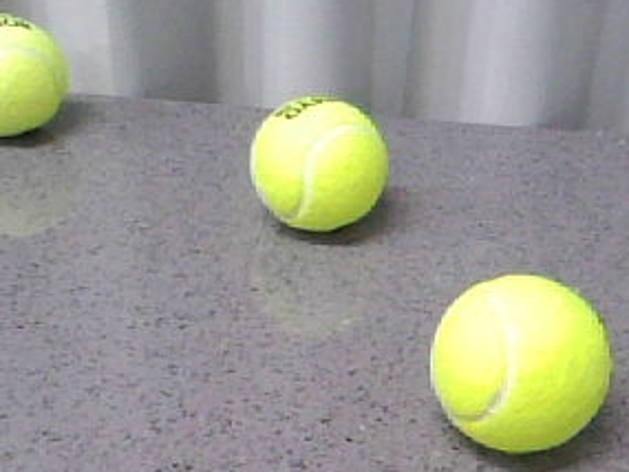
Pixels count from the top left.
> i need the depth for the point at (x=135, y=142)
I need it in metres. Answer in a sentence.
It's 0.639 m away.
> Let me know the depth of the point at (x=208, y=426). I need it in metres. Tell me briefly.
Maybe 0.416 m.
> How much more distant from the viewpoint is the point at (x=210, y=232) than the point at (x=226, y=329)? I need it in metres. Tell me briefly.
About 0.074 m further away.
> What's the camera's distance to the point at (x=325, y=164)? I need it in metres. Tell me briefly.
Somewhere near 0.516 m.
